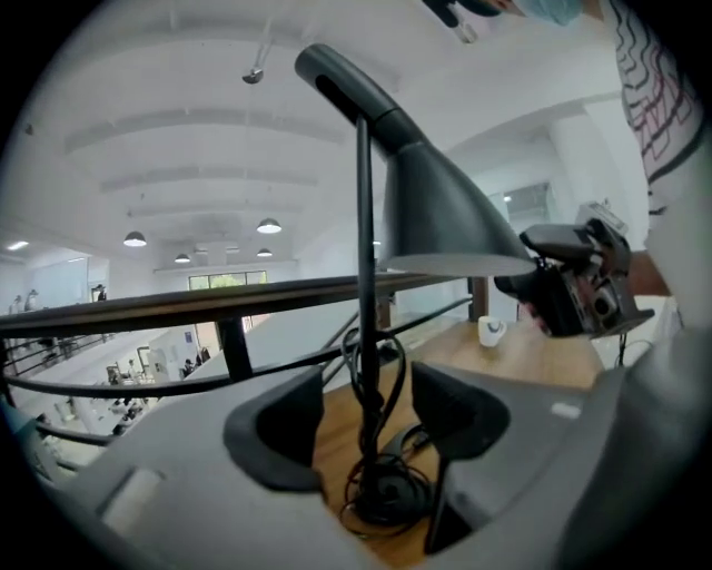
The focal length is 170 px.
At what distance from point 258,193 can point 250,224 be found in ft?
5.382

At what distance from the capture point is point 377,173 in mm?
2542

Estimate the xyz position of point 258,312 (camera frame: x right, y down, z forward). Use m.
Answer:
(-0.266, 0.077, 0.386)

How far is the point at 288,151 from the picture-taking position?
9.730 feet

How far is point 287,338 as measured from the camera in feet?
6.326

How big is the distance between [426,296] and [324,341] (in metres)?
3.104

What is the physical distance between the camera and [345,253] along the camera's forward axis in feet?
13.672

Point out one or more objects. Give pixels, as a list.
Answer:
- thin pole [364,279]

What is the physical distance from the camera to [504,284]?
6.61 inches

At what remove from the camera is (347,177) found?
334.1cm

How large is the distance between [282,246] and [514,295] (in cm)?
771.8

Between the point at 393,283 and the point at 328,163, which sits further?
the point at 328,163

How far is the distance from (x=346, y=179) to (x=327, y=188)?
0.956 m

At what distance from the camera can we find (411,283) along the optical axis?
0.706 m

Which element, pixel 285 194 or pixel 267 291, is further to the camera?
pixel 285 194

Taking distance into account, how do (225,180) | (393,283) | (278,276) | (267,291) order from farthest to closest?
(278,276), (225,180), (393,283), (267,291)

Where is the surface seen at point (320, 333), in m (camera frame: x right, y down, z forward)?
(-0.563, 0.689, 2.175)

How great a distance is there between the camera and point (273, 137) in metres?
2.485
